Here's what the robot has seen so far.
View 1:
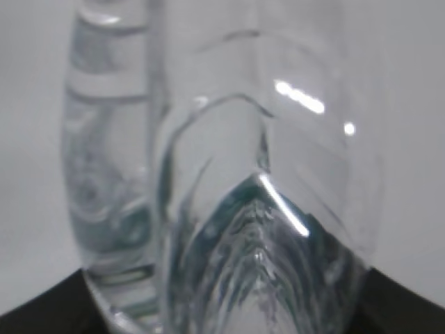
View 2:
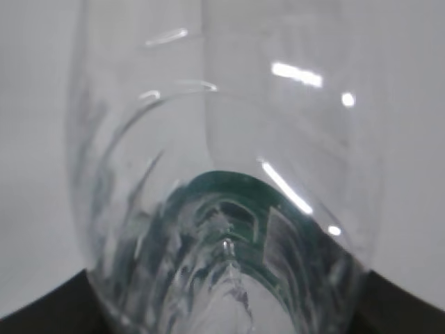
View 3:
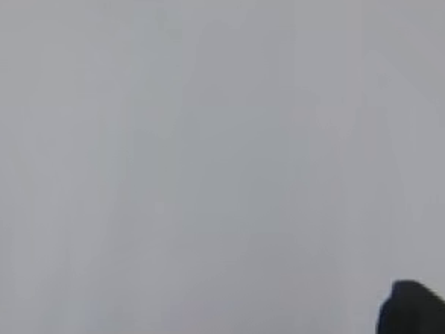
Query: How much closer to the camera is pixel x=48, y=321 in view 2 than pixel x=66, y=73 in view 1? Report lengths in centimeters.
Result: 20.0 centimeters
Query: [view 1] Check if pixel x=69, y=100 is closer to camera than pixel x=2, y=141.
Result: no
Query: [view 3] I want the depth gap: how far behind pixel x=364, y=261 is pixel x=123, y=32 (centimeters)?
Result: ~5.4 centimeters
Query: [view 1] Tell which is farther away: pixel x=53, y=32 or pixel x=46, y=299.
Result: pixel x=53, y=32
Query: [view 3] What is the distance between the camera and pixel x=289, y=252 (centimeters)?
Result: ~35.4 centimeters
